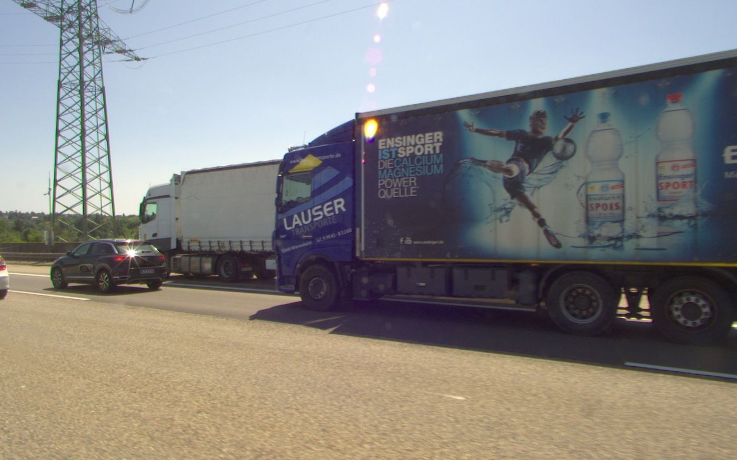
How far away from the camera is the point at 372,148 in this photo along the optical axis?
9184mm

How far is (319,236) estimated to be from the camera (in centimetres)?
979

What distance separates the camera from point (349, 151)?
31.2 ft

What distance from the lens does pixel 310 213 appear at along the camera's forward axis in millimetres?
9953

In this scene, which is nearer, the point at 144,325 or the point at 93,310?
the point at 144,325

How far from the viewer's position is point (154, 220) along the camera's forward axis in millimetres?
18349

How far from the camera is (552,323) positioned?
8.40 m

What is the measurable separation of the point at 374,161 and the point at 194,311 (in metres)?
4.84

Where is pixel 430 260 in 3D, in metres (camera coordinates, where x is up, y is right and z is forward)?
(-0.54, 1.12, 8.53)

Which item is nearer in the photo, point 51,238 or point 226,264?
point 226,264

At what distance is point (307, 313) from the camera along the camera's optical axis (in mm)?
9467

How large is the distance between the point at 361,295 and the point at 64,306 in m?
6.90

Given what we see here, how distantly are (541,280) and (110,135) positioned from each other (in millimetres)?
82635

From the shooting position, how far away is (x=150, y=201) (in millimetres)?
18166

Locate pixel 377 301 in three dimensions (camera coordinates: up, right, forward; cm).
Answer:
(-168, 20, 1121)

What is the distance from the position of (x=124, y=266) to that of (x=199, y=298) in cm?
285

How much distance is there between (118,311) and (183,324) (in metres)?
2.41

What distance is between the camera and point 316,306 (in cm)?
975

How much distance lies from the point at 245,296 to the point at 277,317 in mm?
3585

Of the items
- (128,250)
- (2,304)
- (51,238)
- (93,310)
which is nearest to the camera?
(93,310)

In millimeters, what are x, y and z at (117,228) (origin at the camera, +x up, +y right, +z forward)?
(244, -41921, 75614)

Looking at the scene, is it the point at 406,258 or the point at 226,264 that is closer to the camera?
the point at 406,258

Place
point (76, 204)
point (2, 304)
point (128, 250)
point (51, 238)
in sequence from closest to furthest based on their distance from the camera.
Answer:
point (2, 304), point (128, 250), point (51, 238), point (76, 204)
